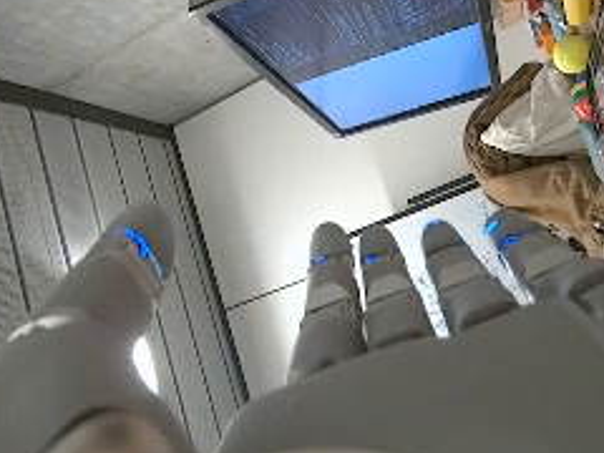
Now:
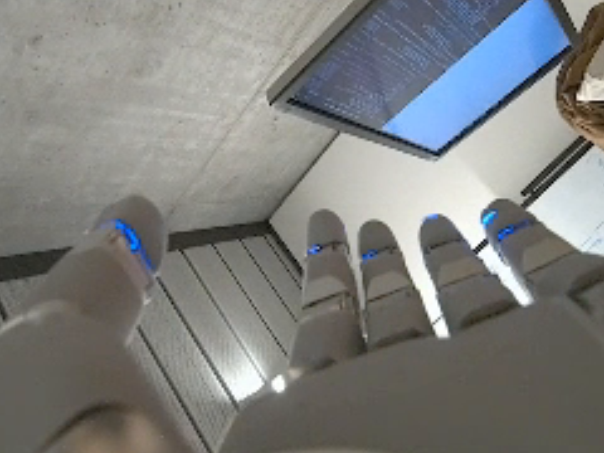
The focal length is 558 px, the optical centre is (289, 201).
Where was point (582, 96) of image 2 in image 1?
[485, 138]
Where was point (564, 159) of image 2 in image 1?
[452, 188]
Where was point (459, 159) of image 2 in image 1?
[362, 148]
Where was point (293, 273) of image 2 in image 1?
[179, 187]
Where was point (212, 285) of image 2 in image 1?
[92, 166]
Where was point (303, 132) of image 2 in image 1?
[235, 56]
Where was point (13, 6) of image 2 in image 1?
out of view
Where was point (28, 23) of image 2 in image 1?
out of view
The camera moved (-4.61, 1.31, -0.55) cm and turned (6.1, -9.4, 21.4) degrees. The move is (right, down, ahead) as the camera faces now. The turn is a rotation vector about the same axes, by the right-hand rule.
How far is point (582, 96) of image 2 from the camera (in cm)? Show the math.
In image 1: (485, 138)
Lens distortion: small, but non-square pixels can throw off triangulation
Depth by eye ≈ 123.5 cm
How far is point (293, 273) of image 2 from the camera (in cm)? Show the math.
In image 1: (179, 187)
Lens distortion: small, but non-square pixels can throw off triangulation
Depth by eye ≈ 259.5 cm
